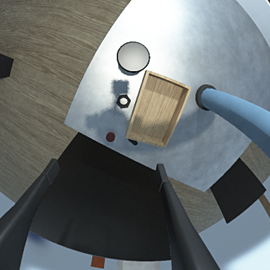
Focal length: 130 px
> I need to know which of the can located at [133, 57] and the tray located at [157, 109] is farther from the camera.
the tray
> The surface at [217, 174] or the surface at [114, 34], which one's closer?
the surface at [114, 34]
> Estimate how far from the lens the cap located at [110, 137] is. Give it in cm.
approximately 42.8cm
